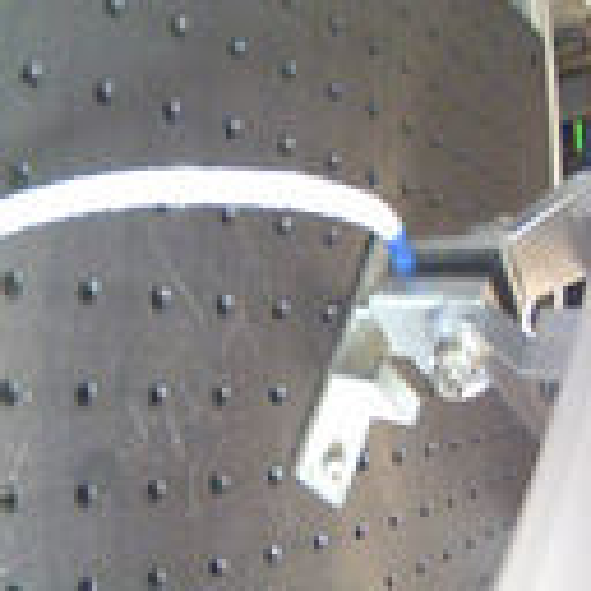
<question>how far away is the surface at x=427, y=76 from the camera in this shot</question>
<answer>Approx. 9.8 in</answer>
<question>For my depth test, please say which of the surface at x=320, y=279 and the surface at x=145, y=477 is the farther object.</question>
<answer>The surface at x=320, y=279</answer>
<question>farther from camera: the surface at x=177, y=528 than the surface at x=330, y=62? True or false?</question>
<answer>False</answer>
